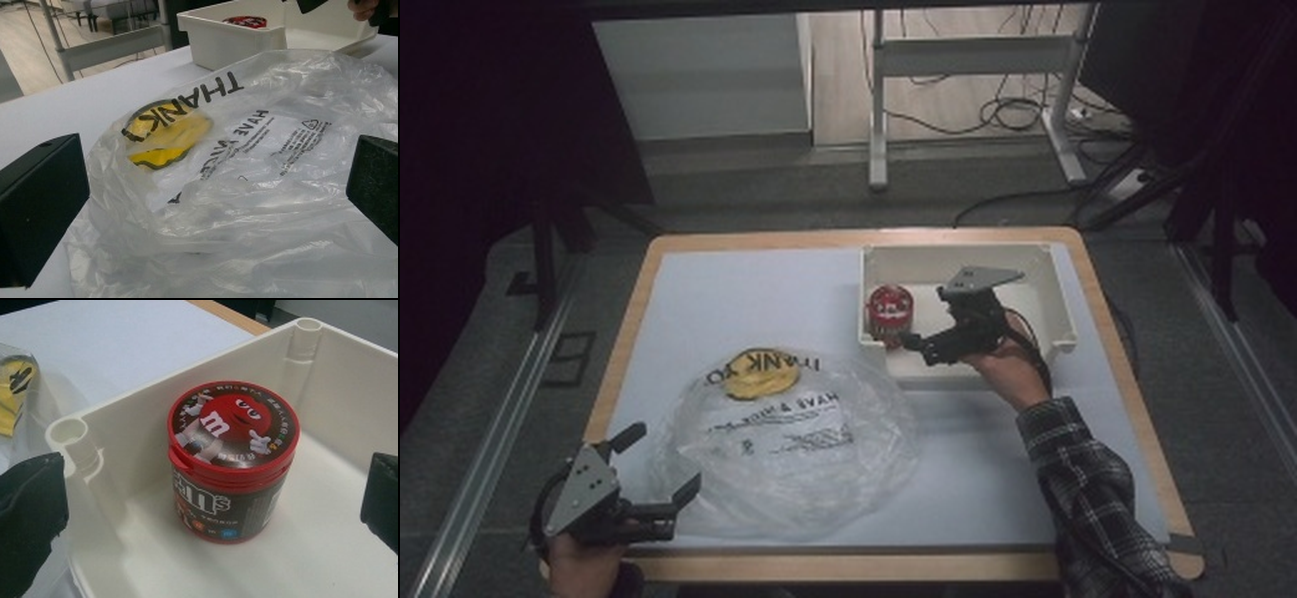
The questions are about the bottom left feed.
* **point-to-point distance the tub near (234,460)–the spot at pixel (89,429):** 68 mm
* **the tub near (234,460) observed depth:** 131 mm
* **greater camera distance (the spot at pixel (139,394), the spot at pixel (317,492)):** the spot at pixel (317,492)
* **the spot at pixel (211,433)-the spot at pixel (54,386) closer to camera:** the spot at pixel (211,433)
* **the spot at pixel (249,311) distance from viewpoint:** 1375 mm
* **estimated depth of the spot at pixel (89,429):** 136 mm
